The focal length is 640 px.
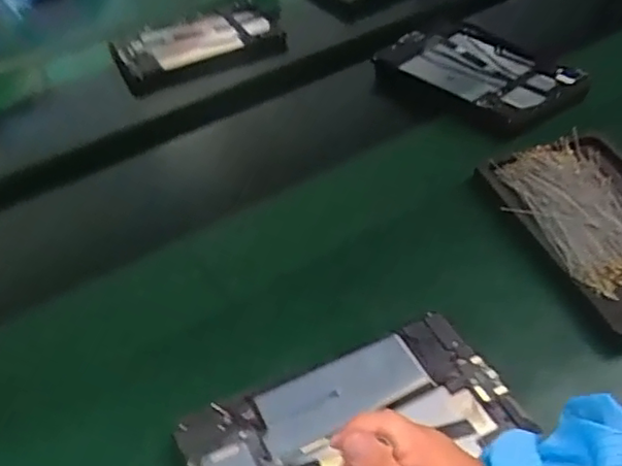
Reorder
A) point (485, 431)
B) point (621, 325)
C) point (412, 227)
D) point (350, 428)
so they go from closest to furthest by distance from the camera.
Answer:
point (350, 428) < point (485, 431) < point (621, 325) < point (412, 227)

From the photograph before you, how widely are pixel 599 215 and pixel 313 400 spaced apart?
1.051 feet

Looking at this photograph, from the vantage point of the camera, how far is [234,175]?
84.8 cm

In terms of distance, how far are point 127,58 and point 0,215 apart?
1.273ft

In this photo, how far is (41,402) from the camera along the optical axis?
1.914 feet

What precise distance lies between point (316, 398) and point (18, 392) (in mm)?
284

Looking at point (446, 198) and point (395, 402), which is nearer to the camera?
point (395, 402)

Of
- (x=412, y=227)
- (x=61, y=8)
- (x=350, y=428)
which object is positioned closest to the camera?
(x=350, y=428)

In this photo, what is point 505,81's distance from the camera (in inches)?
29.86

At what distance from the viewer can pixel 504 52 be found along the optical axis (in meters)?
0.788

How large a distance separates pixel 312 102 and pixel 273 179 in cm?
11.5

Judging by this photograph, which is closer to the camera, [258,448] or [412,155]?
[258,448]

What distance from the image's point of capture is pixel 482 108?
2.411ft

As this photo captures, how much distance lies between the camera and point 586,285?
0.546 meters

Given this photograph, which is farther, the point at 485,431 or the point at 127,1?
the point at 127,1

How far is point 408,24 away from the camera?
0.922 meters

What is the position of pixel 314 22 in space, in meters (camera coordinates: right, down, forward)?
(0.005, -0.372, 1.125)

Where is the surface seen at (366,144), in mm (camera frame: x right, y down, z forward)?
(68, -108, 780)

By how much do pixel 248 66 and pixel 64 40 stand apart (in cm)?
52.7

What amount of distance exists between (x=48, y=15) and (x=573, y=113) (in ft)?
3.327

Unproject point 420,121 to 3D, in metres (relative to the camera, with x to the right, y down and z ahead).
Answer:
(0.133, -0.136, 0.774)

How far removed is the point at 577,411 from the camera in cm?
41.5

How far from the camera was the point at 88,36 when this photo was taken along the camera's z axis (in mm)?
1301
